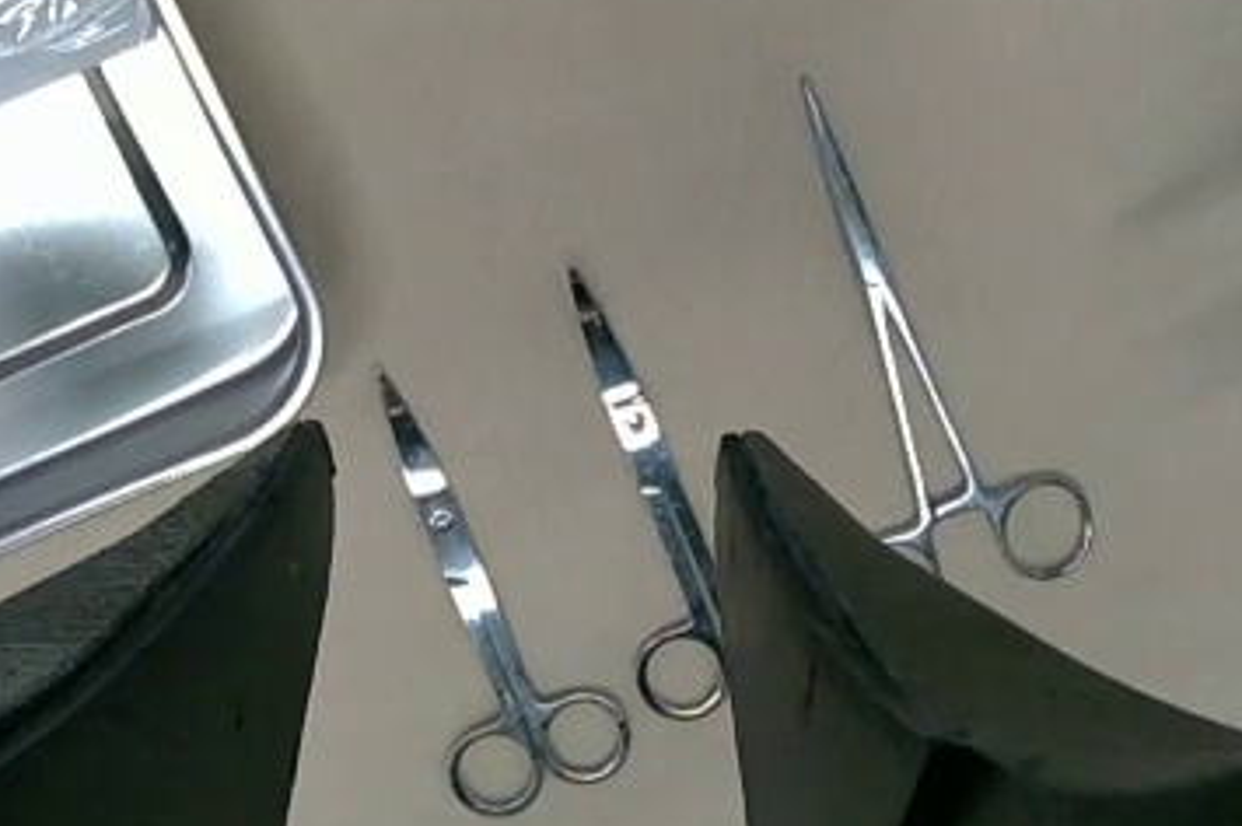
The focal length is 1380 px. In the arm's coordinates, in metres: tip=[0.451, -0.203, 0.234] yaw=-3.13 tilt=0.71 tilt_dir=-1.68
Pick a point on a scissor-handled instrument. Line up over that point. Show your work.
Scissor-handled instrument: pixel (530, 712)
Going straight down, the gripper lands at: (487, 220)
Offset right in the image: about 0.011 m
Offset up in the image: about -0.137 m
Image right, in the arm's axes = (cos(yaw), sin(yaw)) = (cos(-3.13), sin(-3.13)) = (-1.000, -0.012)
Image up, in the arm's axes = (-sin(yaw), cos(yaw)) = (0.012, -1.000)
Move = offset right * image right + offset up * image up = 0.011 * (-1.000, -0.012) + (-0.137) * (0.012, -1.000) = (-0.013, 0.137) m
Goal = tip + move = (0.451, -0.203) + (-0.013, 0.137) = (0.438, -0.066) m
Length of the move = sqrt((-0.013)^2 + 0.137^2) = 0.138 m
Lined up already (within 0.02 m)? 0.138 >= 0.02, so no
